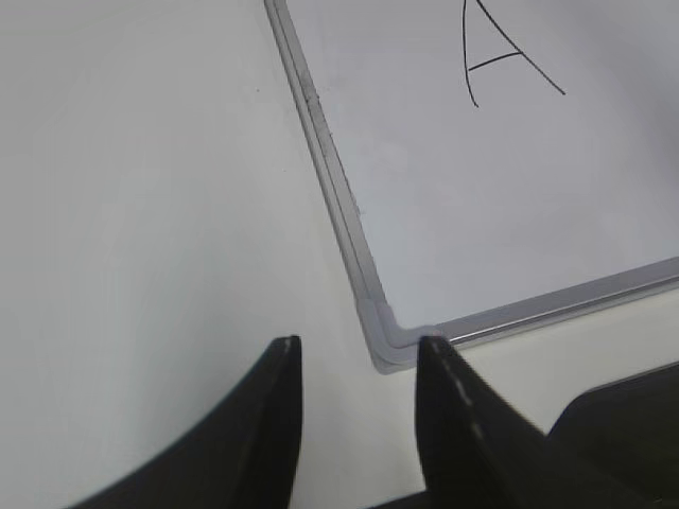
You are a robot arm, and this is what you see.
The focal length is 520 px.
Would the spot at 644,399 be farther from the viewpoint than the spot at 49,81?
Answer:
No.
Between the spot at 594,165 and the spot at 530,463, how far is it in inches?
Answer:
14.5
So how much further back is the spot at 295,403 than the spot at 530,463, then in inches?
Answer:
1.6
